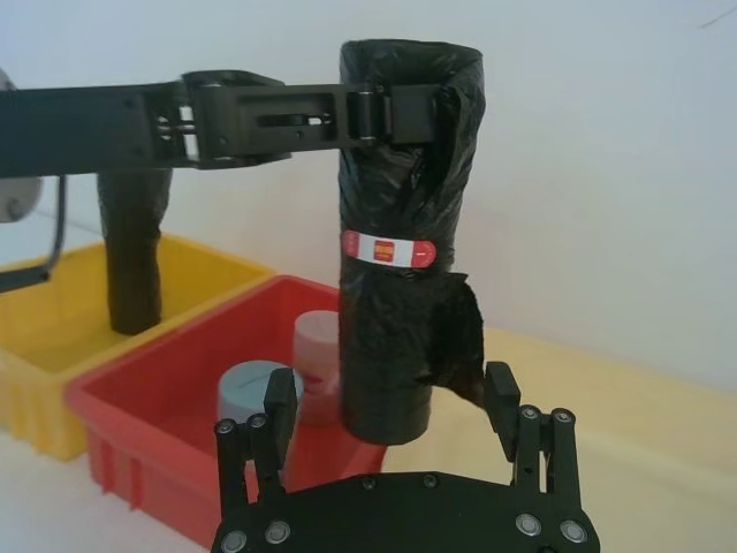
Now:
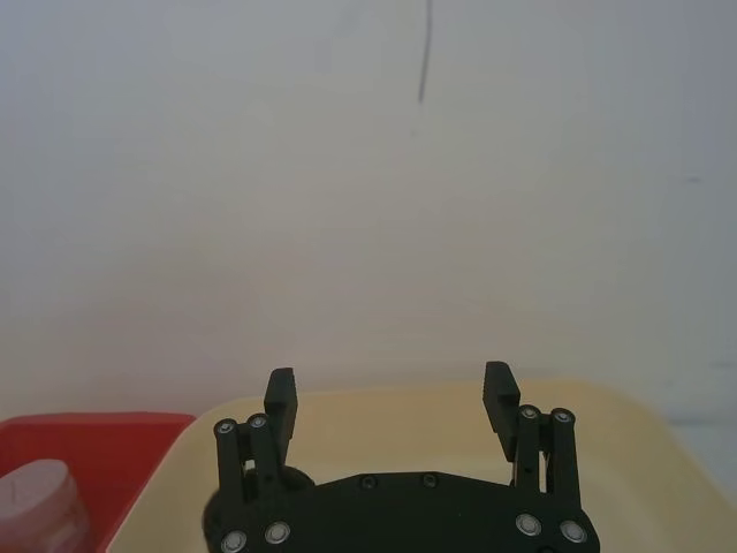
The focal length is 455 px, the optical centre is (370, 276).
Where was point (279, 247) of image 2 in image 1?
[576, 210]
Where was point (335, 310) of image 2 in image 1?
[598, 287]
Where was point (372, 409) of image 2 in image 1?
[609, 389]
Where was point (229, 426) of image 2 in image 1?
on the gripper
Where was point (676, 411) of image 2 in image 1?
out of view
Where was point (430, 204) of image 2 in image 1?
out of view
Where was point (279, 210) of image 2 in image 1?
[595, 176]
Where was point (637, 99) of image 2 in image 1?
out of view
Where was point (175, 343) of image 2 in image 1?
hidden
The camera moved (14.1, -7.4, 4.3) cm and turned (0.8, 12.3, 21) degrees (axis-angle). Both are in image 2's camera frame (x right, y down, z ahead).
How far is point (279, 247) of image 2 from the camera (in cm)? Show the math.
Same point in image 1: (576, 210)
Lens distortion: small
Without the rotation = (576, 210) rotated by (-0.8, -12.3, -21) degrees = (436, 172)
Disparity in x = 436 - 279 = 157 px
Pixels from centre = 436 - 370 = 66 px
Depth = (focal length * move right - pixels from centre * move ahead) / disparity = (455 * 14.1 - 66 * 4.3) / 157 = (6415.5 - 283.8) / 157 = 6131.7 / 157 = 39.1 cm
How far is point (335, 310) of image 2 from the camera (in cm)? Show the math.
Same point in image 1: (598, 287)
Lens distortion: small
Without the rotation = (598, 287) rotated by (-0.8, -12.3, -21) degrees = (479, 233)
Disparity in x = 479 - 335 = 144 px
Pixels from centre = 479 - 370 = 109 px
Depth = (focal length * move right - pixels from centre * move ahead) / disparity = (455 * 14.1 - 109 * 4.3) / 144 = (6415.5 - 468.7) / 144 = 5946.8 / 144 = 41.3 cm
